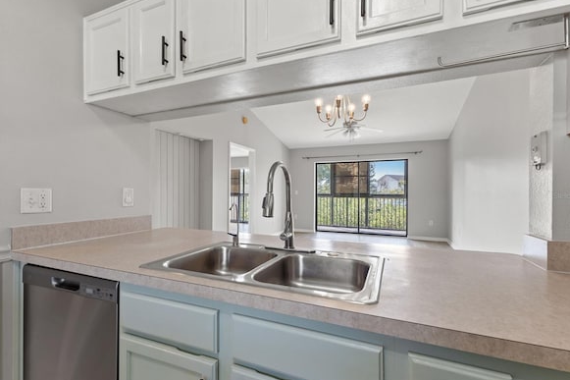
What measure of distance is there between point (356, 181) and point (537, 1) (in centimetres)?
745

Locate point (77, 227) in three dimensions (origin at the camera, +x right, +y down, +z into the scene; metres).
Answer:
(-1.21, 0.22, 1.58)

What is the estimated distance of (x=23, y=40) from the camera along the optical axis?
1385 millimetres

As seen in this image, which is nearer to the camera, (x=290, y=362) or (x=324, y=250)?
(x=290, y=362)

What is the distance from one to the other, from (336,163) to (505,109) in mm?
4986

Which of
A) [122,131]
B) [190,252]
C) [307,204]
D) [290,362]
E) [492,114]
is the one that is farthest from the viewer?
[307,204]

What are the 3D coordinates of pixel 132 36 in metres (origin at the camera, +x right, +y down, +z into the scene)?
(-0.80, -0.80, 1.45)

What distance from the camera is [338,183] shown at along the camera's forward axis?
832 centimetres

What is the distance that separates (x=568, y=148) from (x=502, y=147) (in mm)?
2947

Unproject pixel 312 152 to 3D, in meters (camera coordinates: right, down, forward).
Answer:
(0.79, -1.08, 8.26)

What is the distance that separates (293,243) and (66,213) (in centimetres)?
130

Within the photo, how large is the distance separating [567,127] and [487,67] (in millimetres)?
364

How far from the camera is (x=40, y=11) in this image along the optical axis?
57.1 inches

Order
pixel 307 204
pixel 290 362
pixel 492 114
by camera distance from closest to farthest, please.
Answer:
pixel 290 362 < pixel 492 114 < pixel 307 204

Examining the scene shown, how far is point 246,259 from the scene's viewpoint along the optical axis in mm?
1466

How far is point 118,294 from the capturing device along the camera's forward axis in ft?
3.40

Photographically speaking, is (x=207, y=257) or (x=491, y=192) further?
(x=491, y=192)

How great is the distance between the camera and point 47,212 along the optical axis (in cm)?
147

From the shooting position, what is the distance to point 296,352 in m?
0.77

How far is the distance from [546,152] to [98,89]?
2.16 m

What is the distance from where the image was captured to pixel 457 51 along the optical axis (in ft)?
3.55

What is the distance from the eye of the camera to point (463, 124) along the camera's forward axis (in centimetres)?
529

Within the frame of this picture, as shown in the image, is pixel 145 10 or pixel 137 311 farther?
pixel 145 10
